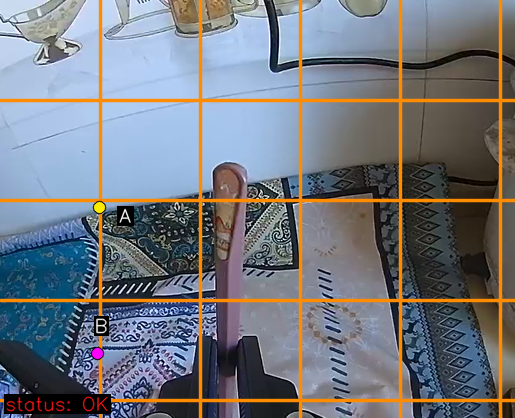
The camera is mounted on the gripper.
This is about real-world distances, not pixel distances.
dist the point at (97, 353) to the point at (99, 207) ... 18 cm
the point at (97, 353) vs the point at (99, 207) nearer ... the point at (97, 353)
